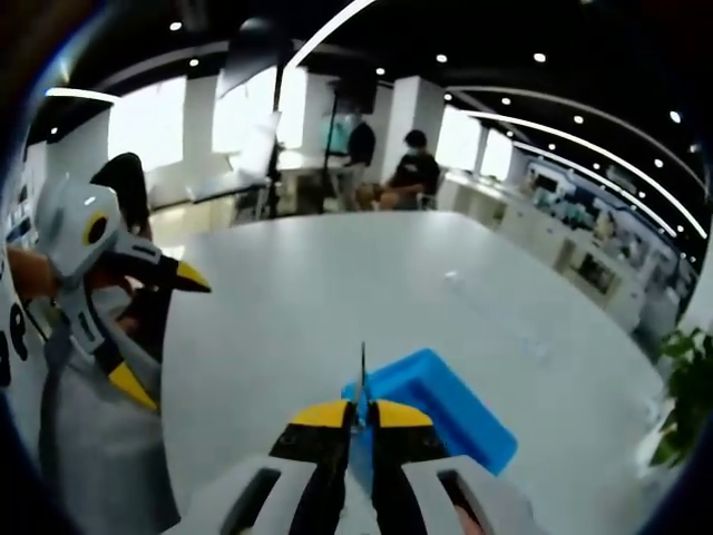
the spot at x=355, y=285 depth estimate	17.8 in
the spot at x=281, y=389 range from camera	10.0 in
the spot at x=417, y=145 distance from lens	70.7 in
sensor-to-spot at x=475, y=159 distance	167.3 in
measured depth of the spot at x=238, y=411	8.6 in
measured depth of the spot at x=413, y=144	70.6 in
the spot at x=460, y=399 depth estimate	8.9 in
